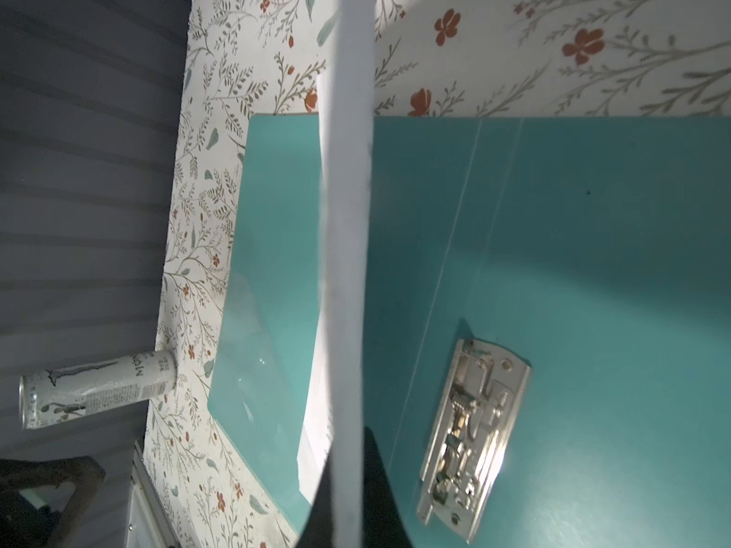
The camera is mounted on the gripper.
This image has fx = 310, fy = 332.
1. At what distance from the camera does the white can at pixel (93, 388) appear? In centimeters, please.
35.3
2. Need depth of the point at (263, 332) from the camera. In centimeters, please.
29.4
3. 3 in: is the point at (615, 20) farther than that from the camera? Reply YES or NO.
YES
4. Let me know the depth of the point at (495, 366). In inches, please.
6.4
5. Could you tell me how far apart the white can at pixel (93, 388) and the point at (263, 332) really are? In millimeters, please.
235
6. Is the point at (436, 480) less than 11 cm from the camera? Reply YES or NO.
NO
